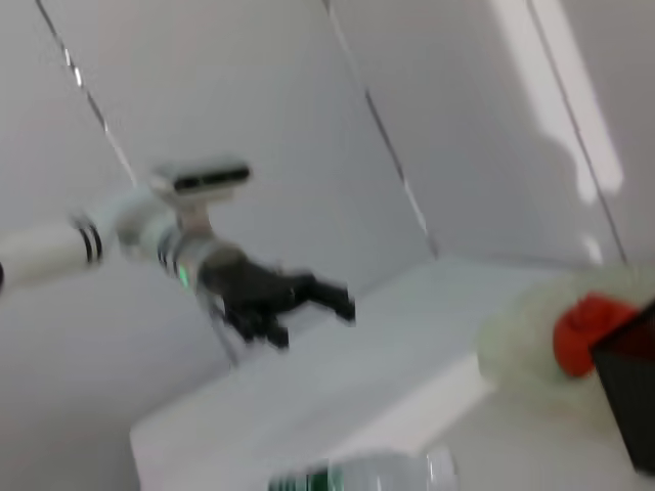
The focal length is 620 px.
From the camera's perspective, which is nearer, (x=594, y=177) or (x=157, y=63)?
(x=594, y=177)

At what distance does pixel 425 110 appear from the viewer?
3.029 feet

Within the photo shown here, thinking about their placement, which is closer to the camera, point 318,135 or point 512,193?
point 512,193

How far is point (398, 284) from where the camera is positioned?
106.7cm

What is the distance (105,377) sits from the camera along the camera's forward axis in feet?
3.045

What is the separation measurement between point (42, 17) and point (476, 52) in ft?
1.927

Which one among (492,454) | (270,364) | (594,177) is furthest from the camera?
(270,364)

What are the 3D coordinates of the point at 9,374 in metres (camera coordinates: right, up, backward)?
(-0.456, -0.180, -0.879)

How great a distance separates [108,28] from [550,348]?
726mm

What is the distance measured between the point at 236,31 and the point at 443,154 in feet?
1.208

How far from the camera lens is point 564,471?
0.477m

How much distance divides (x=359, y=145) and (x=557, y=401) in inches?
23.72

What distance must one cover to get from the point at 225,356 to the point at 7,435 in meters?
0.321

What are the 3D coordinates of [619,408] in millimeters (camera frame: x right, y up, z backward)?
(190, -108, -418)

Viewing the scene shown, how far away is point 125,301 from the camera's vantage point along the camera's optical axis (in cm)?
92.8

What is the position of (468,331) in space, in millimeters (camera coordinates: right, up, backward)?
(168, -107, -782)

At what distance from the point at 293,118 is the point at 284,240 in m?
0.198

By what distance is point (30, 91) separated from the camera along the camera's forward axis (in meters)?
0.857

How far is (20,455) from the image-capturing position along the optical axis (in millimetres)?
893

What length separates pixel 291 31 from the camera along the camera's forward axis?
98.6 cm

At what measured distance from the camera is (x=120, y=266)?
3.022 feet

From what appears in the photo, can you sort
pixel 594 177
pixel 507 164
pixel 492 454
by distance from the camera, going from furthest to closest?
pixel 507 164
pixel 594 177
pixel 492 454

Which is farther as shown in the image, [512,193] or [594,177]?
[512,193]
